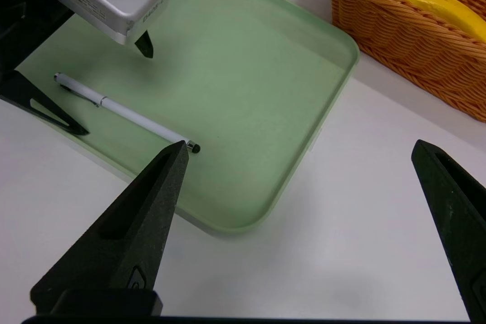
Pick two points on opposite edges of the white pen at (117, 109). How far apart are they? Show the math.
True size ~ 13.8 cm
Edge pixels: (54, 76), (199, 151)
Size in pixels = sqrt((199 - 54)**2 + (151 - 76)**2) = 163 px
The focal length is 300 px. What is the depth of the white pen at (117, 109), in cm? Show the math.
Distance = focal length * true size / size in pixels = 300 * 13.8 / 163 = 25.4 cm
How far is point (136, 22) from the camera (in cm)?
17.3
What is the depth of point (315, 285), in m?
0.225
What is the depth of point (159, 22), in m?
0.305
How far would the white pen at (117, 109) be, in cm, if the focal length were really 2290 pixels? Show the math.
Distance = focal length * true size / size in pixels = 2290 * 13.8 / 163 = 193.9 cm
